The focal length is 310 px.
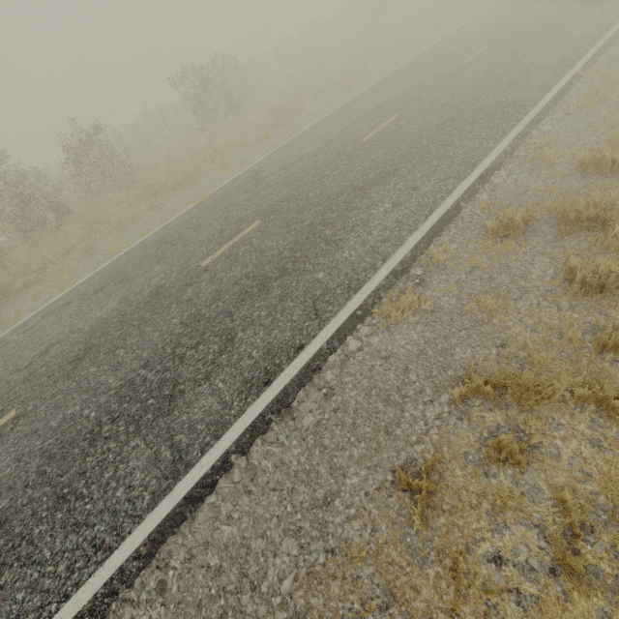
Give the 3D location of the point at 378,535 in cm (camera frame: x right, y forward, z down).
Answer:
(66, 296, 216)

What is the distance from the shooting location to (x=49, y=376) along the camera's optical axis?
224 inches

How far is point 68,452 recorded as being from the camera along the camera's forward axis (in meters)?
4.42

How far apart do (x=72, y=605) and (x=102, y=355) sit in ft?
11.8

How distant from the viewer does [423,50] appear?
14359 mm

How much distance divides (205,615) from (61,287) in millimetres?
9037

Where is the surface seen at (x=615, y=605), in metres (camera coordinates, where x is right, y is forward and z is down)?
(2.28, 2.31, 2.21)

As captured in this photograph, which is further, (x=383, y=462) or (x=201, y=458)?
(x=201, y=458)

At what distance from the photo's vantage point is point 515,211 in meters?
4.87

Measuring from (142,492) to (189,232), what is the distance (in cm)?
630

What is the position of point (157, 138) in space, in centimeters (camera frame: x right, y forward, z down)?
(-888, 1805, -995)

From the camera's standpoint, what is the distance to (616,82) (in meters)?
7.28

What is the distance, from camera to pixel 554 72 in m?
8.44

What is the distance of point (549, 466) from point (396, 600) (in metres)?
1.85

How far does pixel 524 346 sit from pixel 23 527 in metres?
6.58

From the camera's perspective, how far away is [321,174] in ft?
26.7

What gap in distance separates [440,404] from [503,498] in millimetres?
1048

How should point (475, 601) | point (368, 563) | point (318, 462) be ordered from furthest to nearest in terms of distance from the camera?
point (318, 462) → point (368, 563) → point (475, 601)

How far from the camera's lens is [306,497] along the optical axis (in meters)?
3.36

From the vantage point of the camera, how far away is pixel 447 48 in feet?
42.7

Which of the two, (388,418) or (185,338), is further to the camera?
(185,338)

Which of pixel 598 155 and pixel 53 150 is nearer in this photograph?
pixel 598 155

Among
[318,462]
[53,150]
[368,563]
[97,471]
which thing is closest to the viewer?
[368,563]
